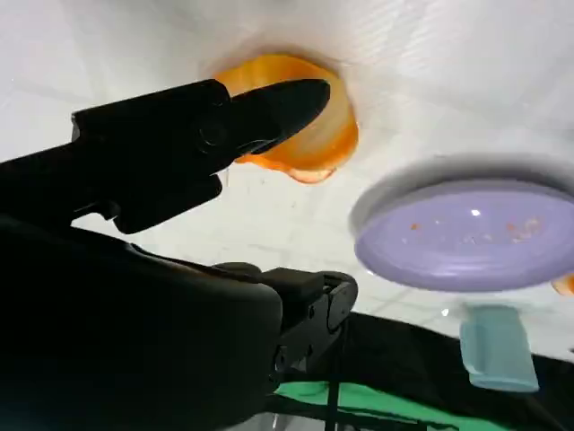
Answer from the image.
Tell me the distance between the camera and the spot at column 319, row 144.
about 20.7 cm
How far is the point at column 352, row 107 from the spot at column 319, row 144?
about 3.7 cm
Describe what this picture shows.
A black gripper is over an orange item on a white surface, with a purple dish holding a few bits and a pale teal object nearby.
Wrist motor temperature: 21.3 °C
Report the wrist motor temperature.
The wrist motor temperature is 21.3 °C.
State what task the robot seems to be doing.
Clearing up a messy table
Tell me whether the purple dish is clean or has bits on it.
The purple dish has a few small crumbs or bits on it.
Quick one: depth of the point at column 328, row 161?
about 21.0 cm
